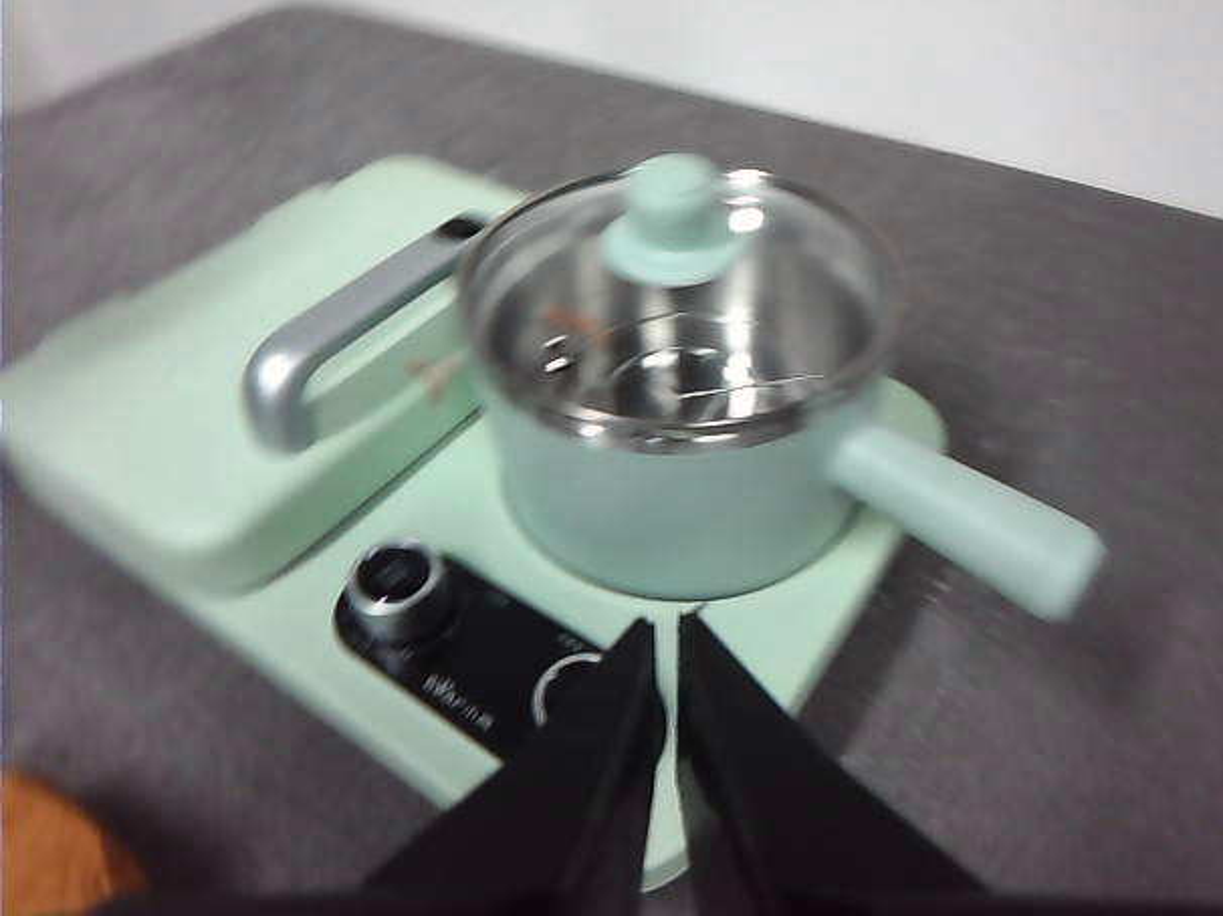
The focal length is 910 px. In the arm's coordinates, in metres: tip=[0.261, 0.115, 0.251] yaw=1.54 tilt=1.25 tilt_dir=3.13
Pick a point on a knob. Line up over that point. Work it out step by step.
Knob: at (400, 598)
Going straight down, the gripper lands: below the picture
Error right in the picture ≈ -0.097 m
Error up in the picture ≈ 0.127 m
Picture right, in the arm's axes = (cos(yaw), sin(yaw)) = (cos(1.54), sin(1.54)) = (0.031, 1.000)
Picture up, in the arm's axes = (-sin(yaw), cos(yaw)) = (-1.000, 0.031)
Move = error right × picture right + error up × picture up = -0.097 × (0.031, 1.000) + 0.127 × (-1.000, 0.031) = (-0.130, -0.093) m
New position = tip + move = (0.261, 0.115) + (-0.130, -0.093) = (0.131, 0.022) m
Length of the move = √((-0.130)² + (-0.093)²) = 0.160 m
Already lined up (within 0.02 m)? 0.160 ≥ 0.02, so no
